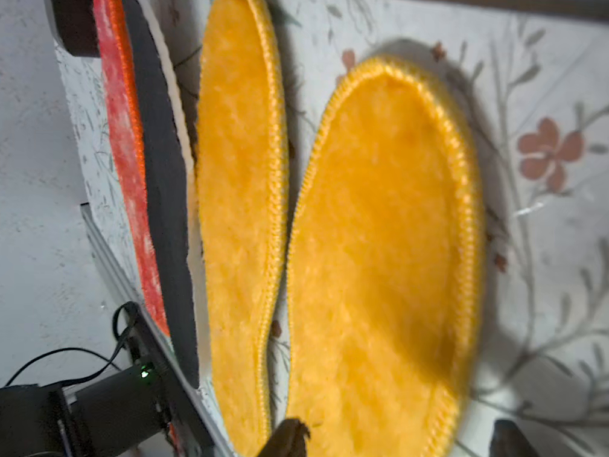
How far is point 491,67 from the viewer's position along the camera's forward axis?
7.5cm

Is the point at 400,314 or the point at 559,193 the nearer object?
the point at 559,193

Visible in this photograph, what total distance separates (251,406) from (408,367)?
0.466ft

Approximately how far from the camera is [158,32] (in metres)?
0.179

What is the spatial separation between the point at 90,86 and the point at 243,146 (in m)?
0.295

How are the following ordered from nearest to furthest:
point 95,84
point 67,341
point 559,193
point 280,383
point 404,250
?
point 559,193
point 404,250
point 280,383
point 95,84
point 67,341

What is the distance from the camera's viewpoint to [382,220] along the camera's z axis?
4.04 inches

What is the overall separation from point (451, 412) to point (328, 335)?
0.052 m

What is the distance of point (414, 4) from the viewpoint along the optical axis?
87 millimetres

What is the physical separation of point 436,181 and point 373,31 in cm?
4.1

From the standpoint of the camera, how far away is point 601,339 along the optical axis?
6.8 cm

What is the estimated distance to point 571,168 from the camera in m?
0.066

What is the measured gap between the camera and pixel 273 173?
5.72 inches

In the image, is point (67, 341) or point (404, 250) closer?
point (404, 250)

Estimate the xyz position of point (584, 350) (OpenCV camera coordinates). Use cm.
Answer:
(5.6, 2.3, 7.2)

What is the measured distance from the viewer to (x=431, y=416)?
4.05 inches

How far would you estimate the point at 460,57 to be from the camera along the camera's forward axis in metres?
0.080

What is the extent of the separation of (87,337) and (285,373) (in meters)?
0.630

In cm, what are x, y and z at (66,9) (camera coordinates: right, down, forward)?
(-14.7, -13.2, 29.8)

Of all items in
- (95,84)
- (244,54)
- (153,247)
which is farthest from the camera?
(95,84)

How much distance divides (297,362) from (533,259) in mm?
111

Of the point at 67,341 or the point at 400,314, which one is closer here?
the point at 400,314

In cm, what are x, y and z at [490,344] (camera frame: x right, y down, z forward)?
(4.6, 2.6, 9.2)
